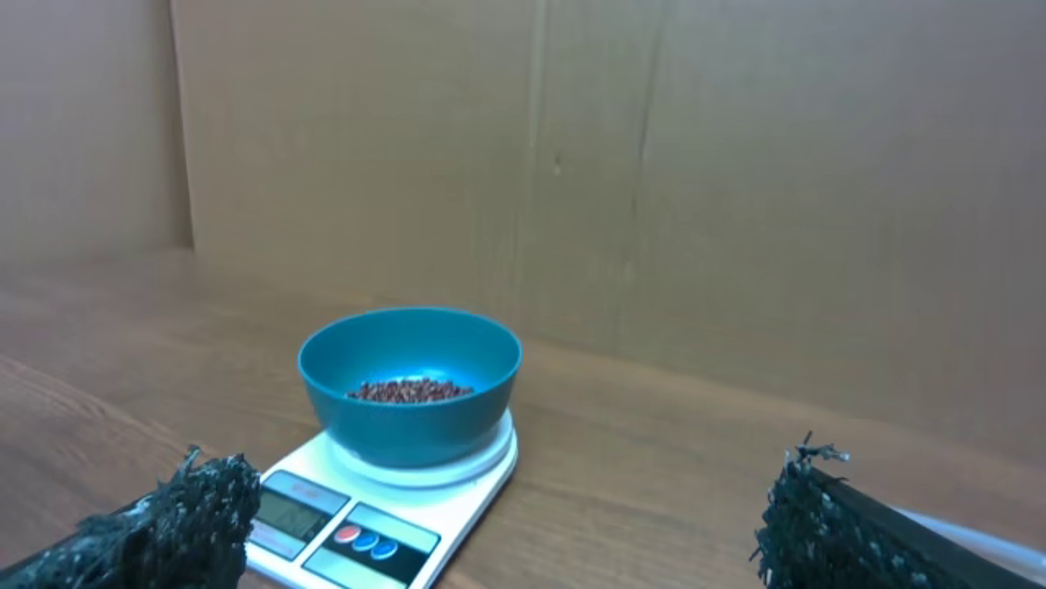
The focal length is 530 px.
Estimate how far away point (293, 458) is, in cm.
39.9
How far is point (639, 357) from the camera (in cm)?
64.7
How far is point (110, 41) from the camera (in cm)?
81.0
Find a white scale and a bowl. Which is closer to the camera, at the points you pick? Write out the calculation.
White scale: at (365, 524), depth: about 34.4 cm
Bowl: at (404, 342), depth: about 48.0 cm
Depths: 34.4 < 48.0
Closer to the camera: white scale
